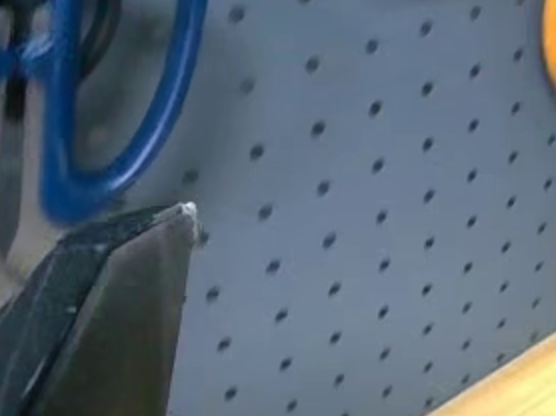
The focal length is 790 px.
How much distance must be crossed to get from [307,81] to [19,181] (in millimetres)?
103

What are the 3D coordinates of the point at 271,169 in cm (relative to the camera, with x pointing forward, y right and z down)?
(27.0, -0.2, -1.3)

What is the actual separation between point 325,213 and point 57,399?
0.225 meters

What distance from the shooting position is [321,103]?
0.268 m

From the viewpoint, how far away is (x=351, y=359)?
341 millimetres

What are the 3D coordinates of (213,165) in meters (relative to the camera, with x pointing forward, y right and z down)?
(0.257, -0.020, -0.014)

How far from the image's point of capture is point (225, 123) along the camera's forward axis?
9.92 inches

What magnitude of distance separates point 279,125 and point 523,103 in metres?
0.119

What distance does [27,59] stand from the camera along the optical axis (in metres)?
0.177

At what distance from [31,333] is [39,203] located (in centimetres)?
12.4

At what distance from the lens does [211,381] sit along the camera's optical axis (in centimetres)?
30.4

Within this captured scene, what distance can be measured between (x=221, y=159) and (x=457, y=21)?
101mm

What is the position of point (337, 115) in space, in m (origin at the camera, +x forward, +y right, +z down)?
(0.274, 0.021, -0.032)

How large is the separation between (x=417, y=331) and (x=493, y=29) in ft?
0.463

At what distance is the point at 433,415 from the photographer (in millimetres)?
390

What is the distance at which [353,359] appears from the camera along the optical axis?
0.342m

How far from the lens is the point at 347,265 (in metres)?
0.312

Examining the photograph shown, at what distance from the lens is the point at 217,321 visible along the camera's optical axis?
0.955 feet
